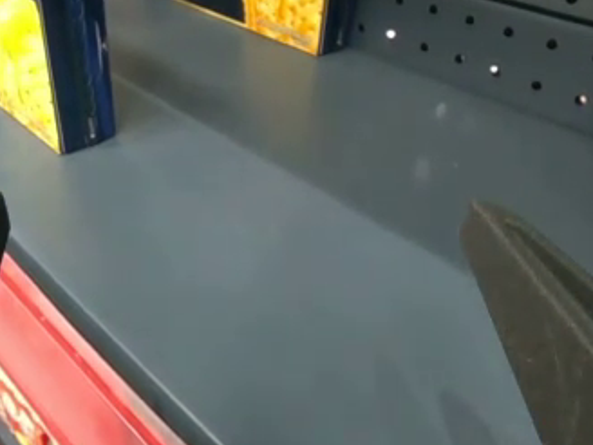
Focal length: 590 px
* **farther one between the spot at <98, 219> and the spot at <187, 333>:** The spot at <98, 219>
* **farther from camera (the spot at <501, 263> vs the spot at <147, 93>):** The spot at <147, 93>
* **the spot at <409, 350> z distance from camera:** 23.1 cm
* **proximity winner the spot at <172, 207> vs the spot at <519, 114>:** The spot at <172, 207>
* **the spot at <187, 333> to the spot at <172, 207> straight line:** 7.9 cm
